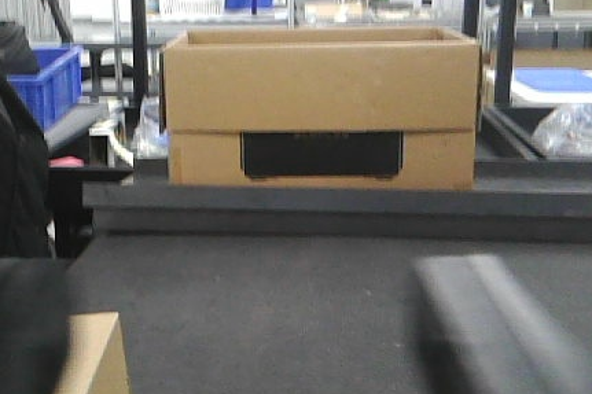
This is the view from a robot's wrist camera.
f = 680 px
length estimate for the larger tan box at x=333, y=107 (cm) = 44.9
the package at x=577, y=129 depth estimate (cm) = 166.8
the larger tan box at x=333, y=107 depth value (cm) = 98.5
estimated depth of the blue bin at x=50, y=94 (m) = 1.694
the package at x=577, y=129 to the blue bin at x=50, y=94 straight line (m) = 1.300
